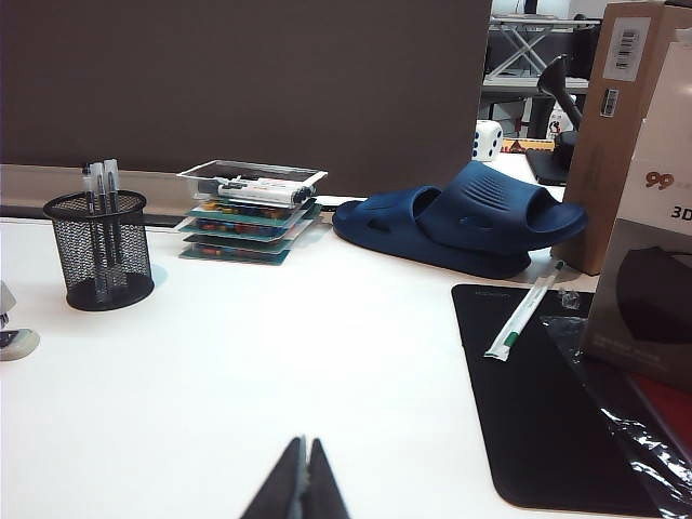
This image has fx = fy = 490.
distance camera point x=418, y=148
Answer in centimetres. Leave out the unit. 75.3
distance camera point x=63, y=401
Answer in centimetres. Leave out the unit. 36.3
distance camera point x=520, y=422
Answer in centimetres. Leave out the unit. 35.3
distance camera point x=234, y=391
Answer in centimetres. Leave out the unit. 37.9
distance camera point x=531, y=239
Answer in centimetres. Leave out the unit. 53.9
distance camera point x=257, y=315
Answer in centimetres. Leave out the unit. 48.7
